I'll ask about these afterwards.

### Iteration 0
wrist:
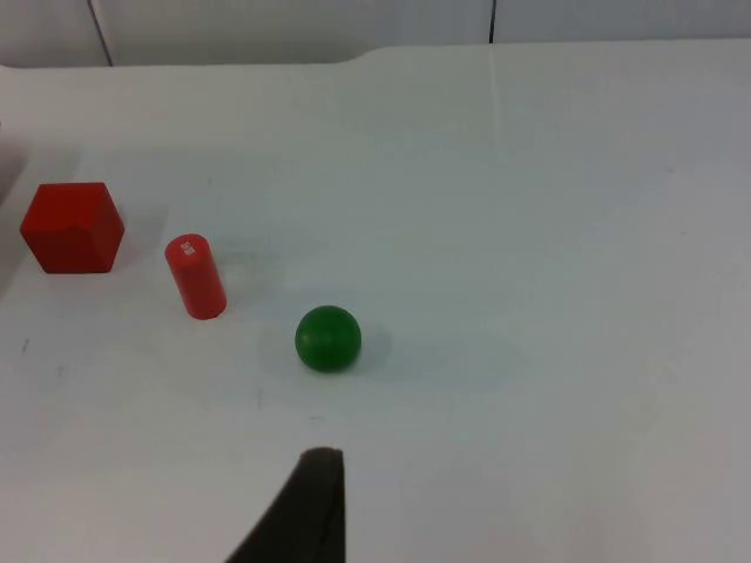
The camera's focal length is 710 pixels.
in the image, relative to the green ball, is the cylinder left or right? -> left

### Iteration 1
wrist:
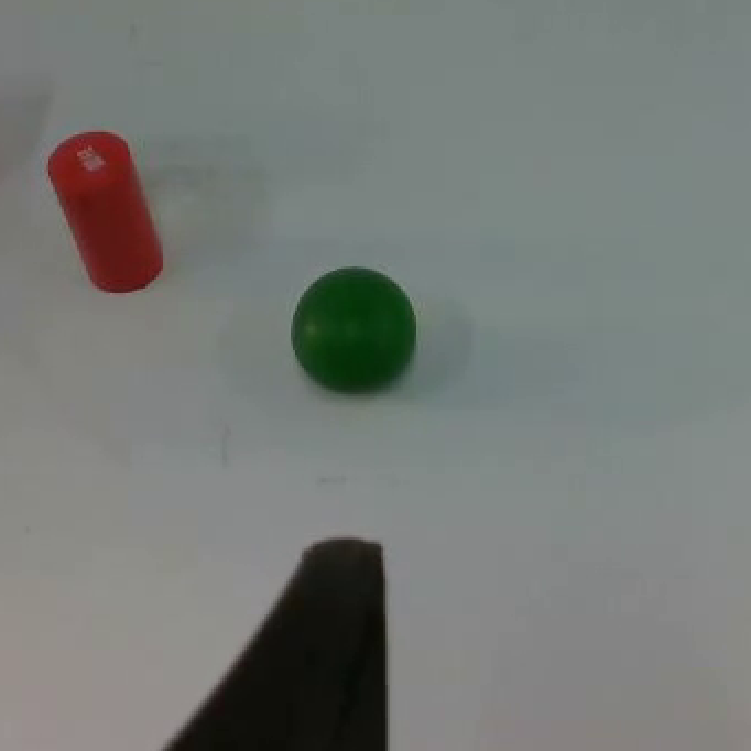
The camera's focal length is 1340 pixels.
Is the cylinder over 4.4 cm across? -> no
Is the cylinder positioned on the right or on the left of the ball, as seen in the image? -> left
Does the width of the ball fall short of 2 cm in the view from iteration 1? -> no

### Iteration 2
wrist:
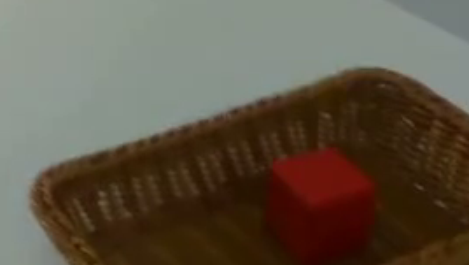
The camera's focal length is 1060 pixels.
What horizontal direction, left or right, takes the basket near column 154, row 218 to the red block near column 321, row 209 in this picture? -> right
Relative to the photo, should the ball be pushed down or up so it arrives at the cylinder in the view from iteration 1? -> up
